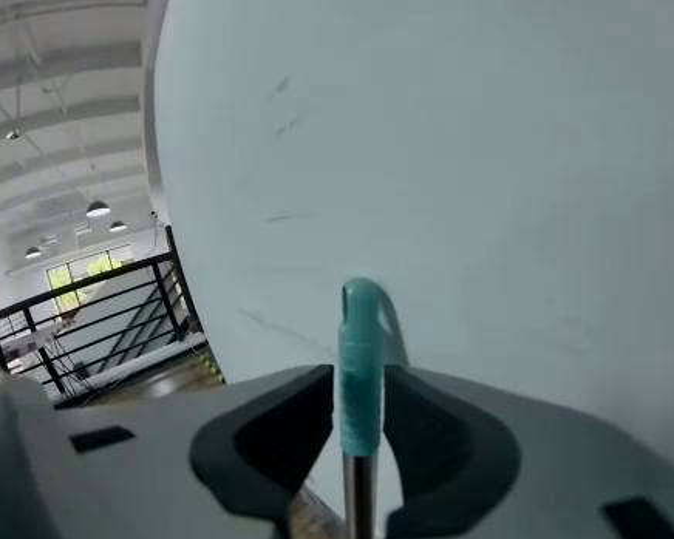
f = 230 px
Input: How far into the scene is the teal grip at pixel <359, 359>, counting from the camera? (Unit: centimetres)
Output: 12.2 centimeters.
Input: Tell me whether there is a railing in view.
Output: Yes, a black railing is visible on the left.
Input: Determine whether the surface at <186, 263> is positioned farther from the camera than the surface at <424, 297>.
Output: Yes.
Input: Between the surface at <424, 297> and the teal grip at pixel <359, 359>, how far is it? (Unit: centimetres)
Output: 4.8 centimeters.
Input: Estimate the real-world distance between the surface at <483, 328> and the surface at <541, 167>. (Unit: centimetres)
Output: 6.6 centimeters.
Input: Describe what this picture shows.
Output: A gripper with black fingers holds a metal rod with a teal rounded end in front of a scuffed white surface, with a black railing, hanging lamps and a window in the background on the left.
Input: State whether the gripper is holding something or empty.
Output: Holding something
